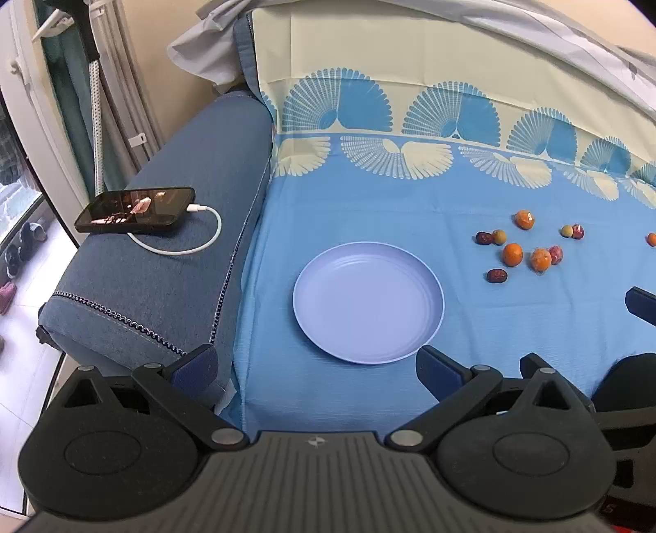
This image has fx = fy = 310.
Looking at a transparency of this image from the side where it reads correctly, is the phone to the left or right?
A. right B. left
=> B.
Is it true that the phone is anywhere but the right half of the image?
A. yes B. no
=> A.
